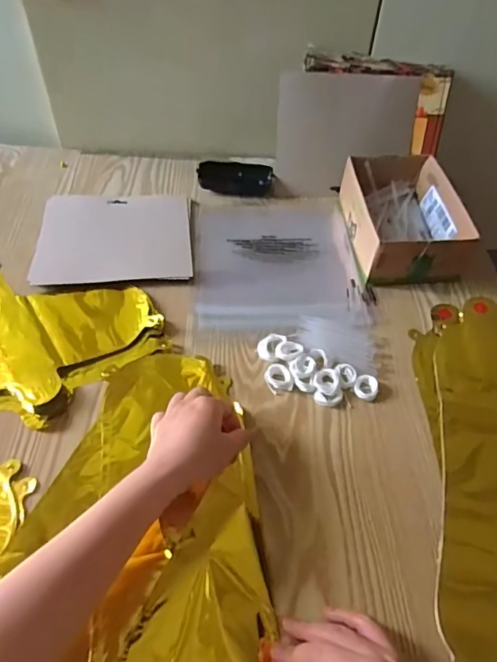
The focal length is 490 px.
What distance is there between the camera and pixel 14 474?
45.0 cm

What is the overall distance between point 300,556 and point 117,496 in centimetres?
16.8

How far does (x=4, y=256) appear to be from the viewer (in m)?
0.636

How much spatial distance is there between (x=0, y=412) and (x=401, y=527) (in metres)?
0.396

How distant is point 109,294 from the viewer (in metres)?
0.592

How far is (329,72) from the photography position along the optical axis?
697mm

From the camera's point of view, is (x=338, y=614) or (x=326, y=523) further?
(x=326, y=523)

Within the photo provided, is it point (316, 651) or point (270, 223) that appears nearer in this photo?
point (316, 651)

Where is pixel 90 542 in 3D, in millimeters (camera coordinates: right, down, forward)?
(-106, 141, 330)

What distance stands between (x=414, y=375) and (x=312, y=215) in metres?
0.304

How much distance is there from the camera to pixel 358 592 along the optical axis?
1.319ft

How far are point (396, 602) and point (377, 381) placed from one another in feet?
0.677

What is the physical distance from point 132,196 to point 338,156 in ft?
1.030

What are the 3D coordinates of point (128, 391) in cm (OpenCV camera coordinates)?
(-12.4, 6.2, 51.1)

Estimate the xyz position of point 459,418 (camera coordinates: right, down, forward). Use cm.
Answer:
(21.4, 8.9, 50.2)

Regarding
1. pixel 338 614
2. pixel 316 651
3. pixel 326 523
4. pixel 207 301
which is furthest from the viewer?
pixel 207 301

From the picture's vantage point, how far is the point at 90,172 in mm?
761

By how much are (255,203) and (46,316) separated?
1.134ft

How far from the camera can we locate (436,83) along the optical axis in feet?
2.266

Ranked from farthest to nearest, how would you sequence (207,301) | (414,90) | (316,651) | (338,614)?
(414,90), (207,301), (338,614), (316,651)

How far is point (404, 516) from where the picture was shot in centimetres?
44.0

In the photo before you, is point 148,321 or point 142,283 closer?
point 148,321

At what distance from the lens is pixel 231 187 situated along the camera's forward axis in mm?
745
